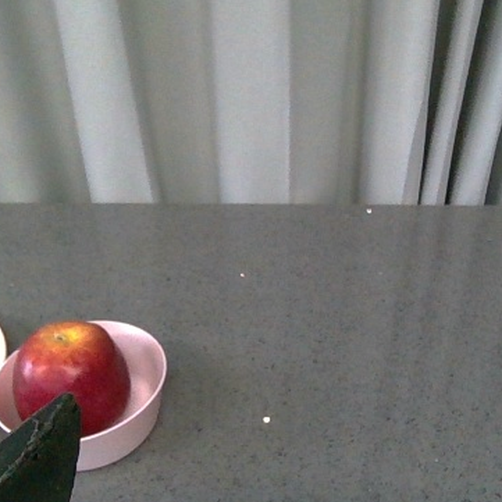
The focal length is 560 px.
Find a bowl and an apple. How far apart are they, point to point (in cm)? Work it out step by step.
Bowl: at (103, 448), depth ~ 35.3 cm
Apple: at (70, 358), depth ~ 35.4 cm
Offset across the image ~ 6.2 cm
Depth offset = 35.4 - 35.3 = 0.1 cm
Straight-line distance = sqrt(offset across the image**2 + depth offset**2) = sqrt(6.2**2 + 0.1**2) = 6.2 cm
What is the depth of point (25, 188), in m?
0.724
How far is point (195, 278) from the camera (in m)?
0.566
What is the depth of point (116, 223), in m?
0.677
